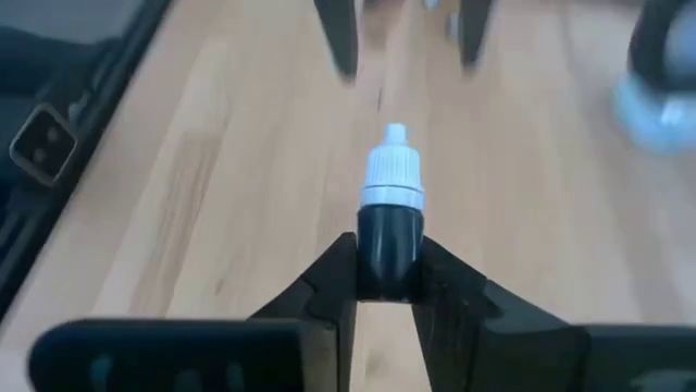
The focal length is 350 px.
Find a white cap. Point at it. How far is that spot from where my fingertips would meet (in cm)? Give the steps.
Where the fingertips would meet: pixel (380, 255), depth ~ 10.9 cm
White cap: pixel (393, 186), depth ~ 9.9 cm
Ahead = object depth - fingertip depth = 9.9 - 10.9 = -1.0 cm
Right of the fingertips ~ 0.2 cm
Down from the fingertips ~ -2.1 cm
Distance = sqrt(ahead**2 + right**2 + down**2) = sqrt((-1.0)**2 + 0.2**2 + (-2.1)**2) = 2.3 cm
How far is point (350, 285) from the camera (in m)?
0.082
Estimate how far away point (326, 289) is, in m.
0.070
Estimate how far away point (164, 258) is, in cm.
25.1
